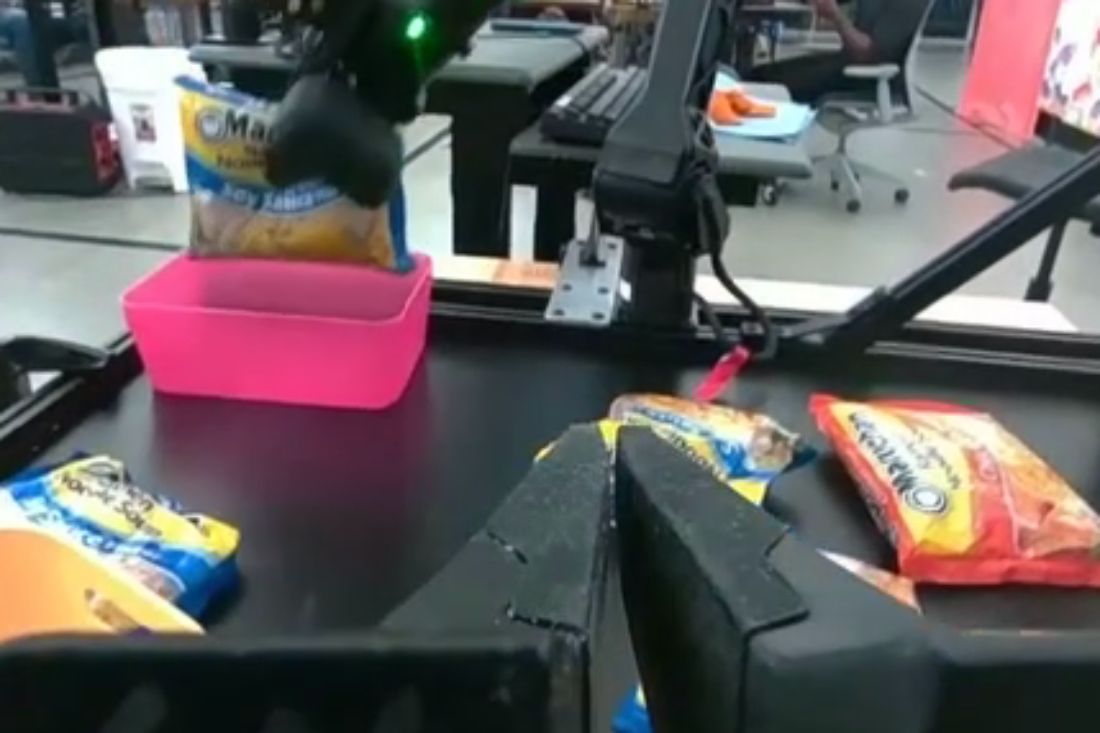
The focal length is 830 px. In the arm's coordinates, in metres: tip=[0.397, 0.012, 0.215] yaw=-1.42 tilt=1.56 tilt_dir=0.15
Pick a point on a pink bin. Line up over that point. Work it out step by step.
Pink bin: pixel (267, 331)
Going straight down, the gripper lands: below the picture
Error right in the picture ≈ -0.173 m
Error up in the picture ≈ 0.383 m
Picture right, in the arm's axes = (cos(yaw), sin(yaw)) = (cos(-1.42), sin(-1.42)) = (0.150, -0.989)
Picture up, in the arm's axes = (-sin(yaw), cos(yaw)) = (0.989, 0.150)
Move = error right * picture right + error up * picture up = -0.173 * (0.150, -0.989) + 0.383 * (0.989, 0.150) = (0.353, 0.229) m
Target = tip + move = (0.397, 0.012) + (0.353, 0.229) = (0.750, 0.241) m
Distance to move = sqrt(0.353^2 + 0.229^2) = 0.421 m
Already lined up (within 0.02 m)? 0.421 >= 0.02, so no
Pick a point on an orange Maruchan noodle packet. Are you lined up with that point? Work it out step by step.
Orange Maruchan noodle packet: pixel (980, 513)
Going straight down, the gripper lands: below the picture
Error right in the picture ≈ 0.219 m
Error up in the picture ≈ 0.258 m
Picture right, in the arm's axes = (cos(yaw), sin(yaw)) = (cos(-1.42), sin(-1.42)) = (0.150, -0.989)
Picture up, in the arm's axes = (-sin(yaw), cos(yaw)) = (0.989, 0.150)
Move = error right * picture right + error up * picture up = 0.219 * (0.150, -0.989) + 0.258 * (0.989, 0.150) = (0.288, -0.178) m
Target = tip + move = (0.397, 0.012) + (0.288, -0.178) = (0.685, -0.166) m
Distance to move = sqrt(0.288^2 + (-0.178)^2) = 0.339 m
Lined up (within 0.02 m)? 0.339 >= 0.02, so no
